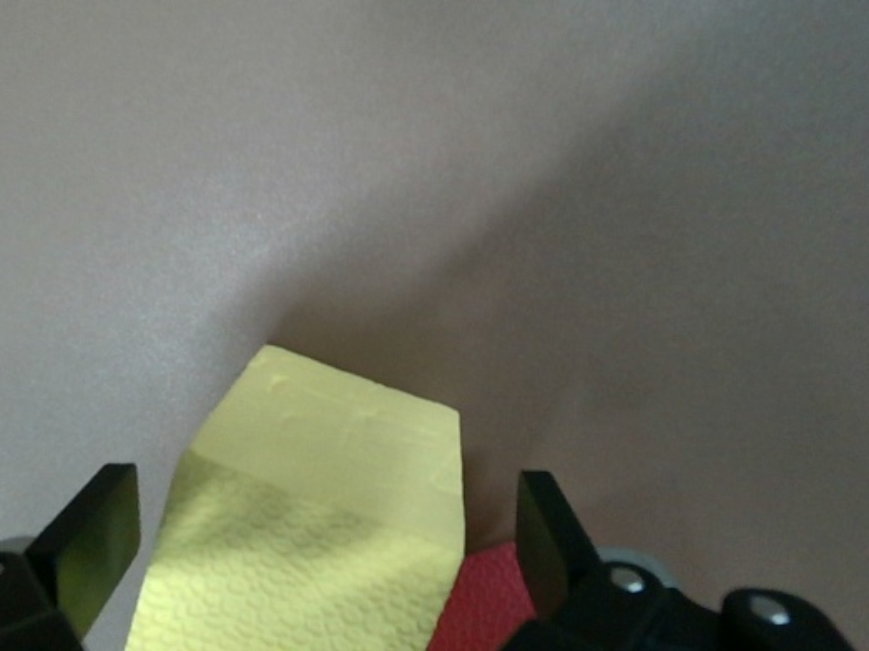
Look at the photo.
What distance is the red block at pixel column 497, row 602 from the robot's fingertips?
5.3 cm
How far off are the gripper fingertips from the yellow block at pixel column 323, row 509?
4.2 cm
